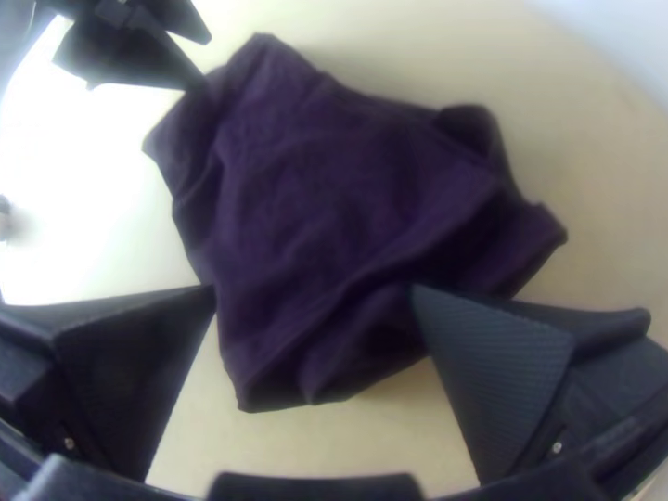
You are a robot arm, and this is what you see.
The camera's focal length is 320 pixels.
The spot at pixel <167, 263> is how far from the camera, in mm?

Roughly 249 millimeters.

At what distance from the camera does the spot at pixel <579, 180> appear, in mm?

Roughly 202 millimeters.

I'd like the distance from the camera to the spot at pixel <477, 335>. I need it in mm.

Roughly 70 millimeters.

